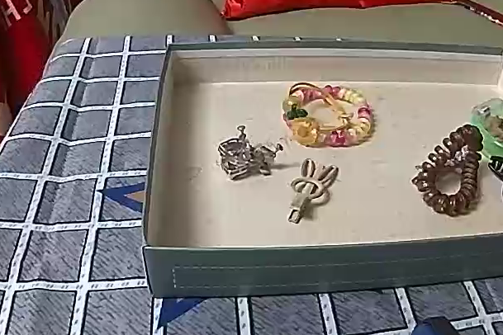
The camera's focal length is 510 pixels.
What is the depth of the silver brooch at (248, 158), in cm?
30.3
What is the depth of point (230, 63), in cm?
38.8
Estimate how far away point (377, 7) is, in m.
0.772
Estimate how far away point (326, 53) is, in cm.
38.1
